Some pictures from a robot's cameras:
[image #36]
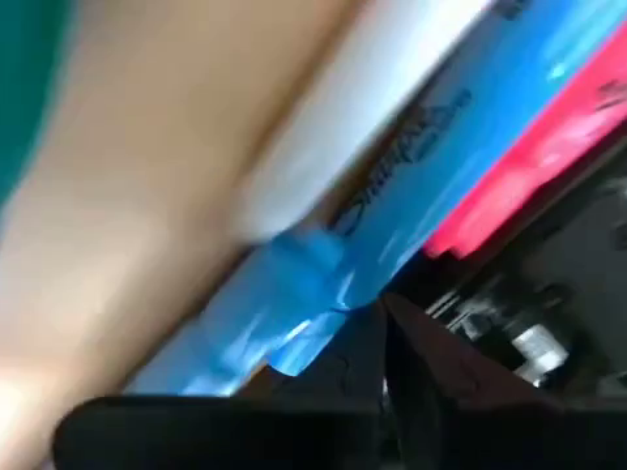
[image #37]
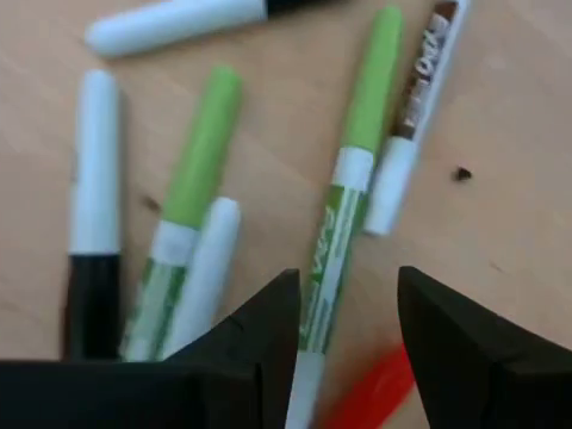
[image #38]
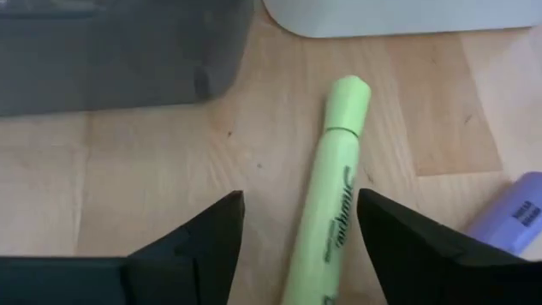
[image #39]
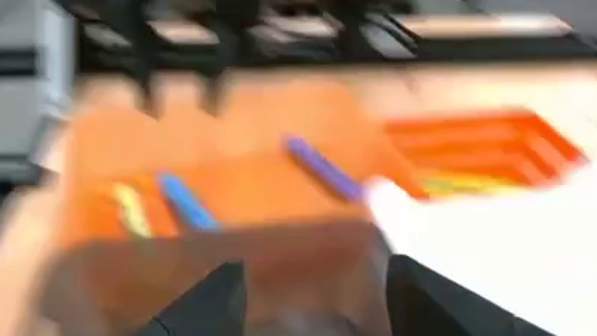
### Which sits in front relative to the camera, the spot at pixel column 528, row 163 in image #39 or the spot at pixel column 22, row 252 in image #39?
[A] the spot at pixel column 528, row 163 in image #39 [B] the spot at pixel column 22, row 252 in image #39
[B] the spot at pixel column 22, row 252 in image #39

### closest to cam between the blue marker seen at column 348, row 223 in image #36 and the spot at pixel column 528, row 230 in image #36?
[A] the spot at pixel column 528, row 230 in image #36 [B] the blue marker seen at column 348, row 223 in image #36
[B] the blue marker seen at column 348, row 223 in image #36

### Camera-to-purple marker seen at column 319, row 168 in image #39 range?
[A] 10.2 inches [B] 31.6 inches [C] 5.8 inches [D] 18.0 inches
[D] 18.0 inches

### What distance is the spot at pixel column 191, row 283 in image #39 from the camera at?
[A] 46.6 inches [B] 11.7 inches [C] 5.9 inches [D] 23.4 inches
[B] 11.7 inches

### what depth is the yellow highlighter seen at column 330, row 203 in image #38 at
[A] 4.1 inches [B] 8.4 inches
[A] 4.1 inches

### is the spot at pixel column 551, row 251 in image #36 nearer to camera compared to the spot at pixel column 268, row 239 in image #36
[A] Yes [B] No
[B] No

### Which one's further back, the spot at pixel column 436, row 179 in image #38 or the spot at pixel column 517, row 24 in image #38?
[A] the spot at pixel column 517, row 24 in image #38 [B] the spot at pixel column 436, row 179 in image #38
[A] the spot at pixel column 517, row 24 in image #38

